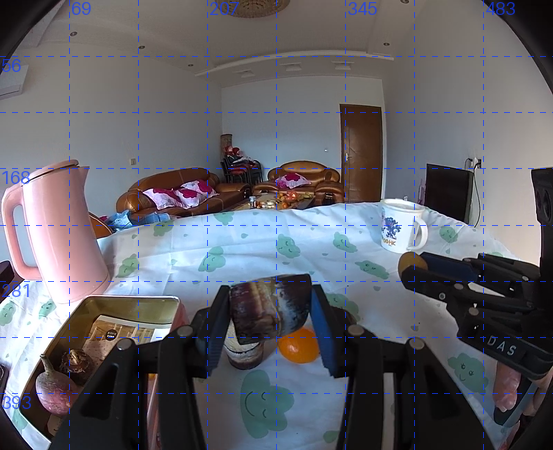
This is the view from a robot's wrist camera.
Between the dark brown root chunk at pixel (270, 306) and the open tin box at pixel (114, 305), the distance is 9 in.
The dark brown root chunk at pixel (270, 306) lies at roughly 4 in from the camera.
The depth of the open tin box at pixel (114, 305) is 8 in.
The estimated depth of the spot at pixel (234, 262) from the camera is 14 in.
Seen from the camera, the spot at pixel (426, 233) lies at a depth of 13 in.
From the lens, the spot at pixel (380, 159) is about 147 in away.
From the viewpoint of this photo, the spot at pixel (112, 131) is 74 in away.
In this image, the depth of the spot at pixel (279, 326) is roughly 4 in.
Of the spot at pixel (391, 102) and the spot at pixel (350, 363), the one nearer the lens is the spot at pixel (350, 363).
